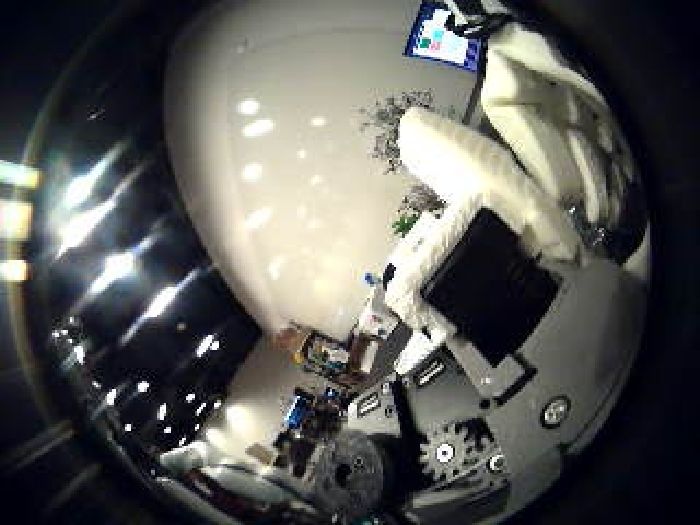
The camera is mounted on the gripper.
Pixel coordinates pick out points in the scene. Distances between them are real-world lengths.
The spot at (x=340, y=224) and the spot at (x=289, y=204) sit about 1.3ft from each other.
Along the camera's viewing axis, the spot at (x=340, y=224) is 3.3ft out.
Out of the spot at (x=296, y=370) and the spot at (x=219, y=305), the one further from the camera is the spot at (x=296, y=370).
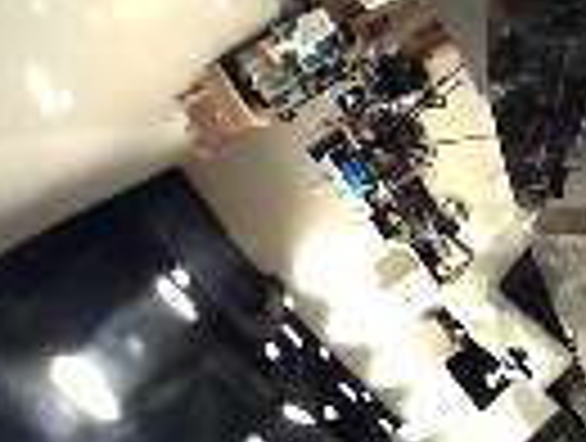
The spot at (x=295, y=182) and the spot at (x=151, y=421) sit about 14.0ft from each other.
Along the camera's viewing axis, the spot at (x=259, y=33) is 7.0ft out.
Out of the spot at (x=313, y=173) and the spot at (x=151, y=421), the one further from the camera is the spot at (x=313, y=173).
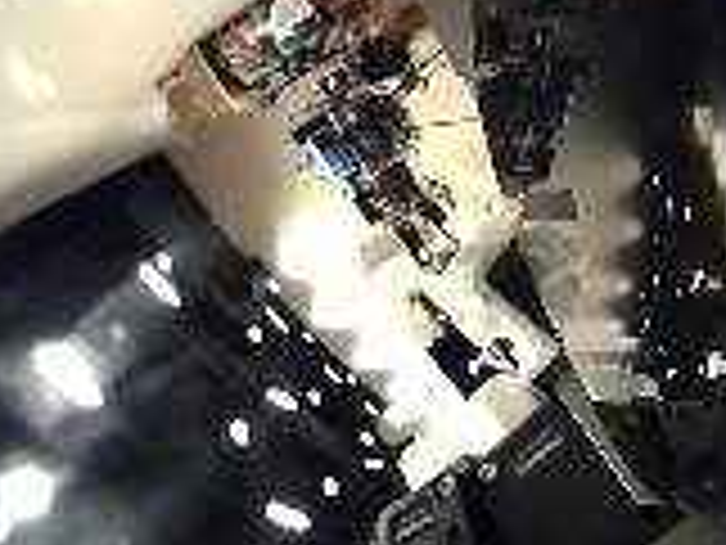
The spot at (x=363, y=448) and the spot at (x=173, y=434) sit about 12.7ft from each other.
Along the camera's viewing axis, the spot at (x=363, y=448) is 20.5ft out.
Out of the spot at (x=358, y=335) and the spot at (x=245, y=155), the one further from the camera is the spot at (x=358, y=335).
